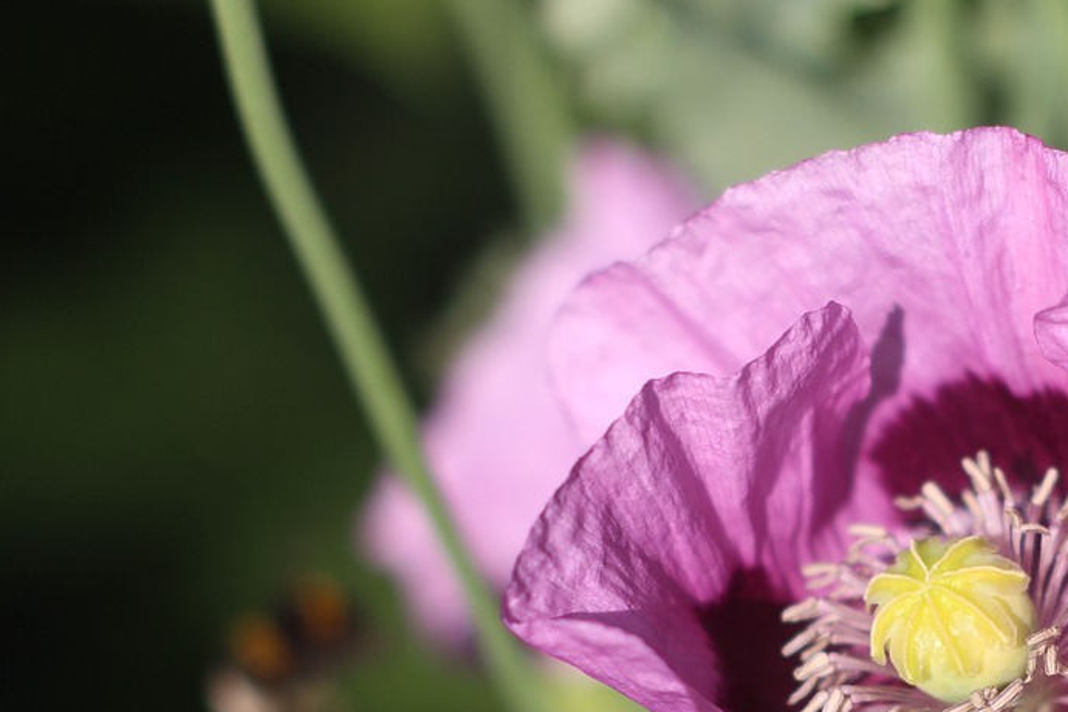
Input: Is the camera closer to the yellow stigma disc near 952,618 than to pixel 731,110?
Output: yes
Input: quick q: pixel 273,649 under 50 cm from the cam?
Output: yes
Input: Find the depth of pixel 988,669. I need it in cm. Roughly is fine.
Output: 28 cm
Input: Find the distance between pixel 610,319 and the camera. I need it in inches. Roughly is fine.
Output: 10 in
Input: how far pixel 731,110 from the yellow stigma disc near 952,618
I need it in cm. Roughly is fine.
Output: 13 cm
